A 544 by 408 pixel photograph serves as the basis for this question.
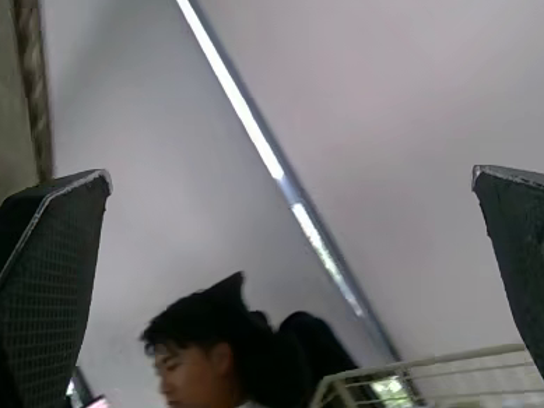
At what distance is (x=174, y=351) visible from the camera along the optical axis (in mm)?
923

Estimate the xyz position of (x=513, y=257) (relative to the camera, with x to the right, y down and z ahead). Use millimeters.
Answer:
(40, 9, 92)

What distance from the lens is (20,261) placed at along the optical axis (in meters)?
0.069

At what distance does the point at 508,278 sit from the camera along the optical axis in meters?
0.095

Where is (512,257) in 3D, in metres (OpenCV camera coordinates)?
(0.040, 0.009, 0.093)

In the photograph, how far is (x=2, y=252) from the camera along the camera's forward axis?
6.9 cm

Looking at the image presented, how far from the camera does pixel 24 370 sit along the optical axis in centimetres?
6.9

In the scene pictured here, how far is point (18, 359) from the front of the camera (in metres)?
0.068

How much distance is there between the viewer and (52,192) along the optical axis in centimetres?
8.2

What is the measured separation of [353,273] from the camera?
1.001 m

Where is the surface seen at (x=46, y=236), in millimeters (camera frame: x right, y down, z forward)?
(-32, 5, 77)

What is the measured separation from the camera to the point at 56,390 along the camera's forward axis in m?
0.079
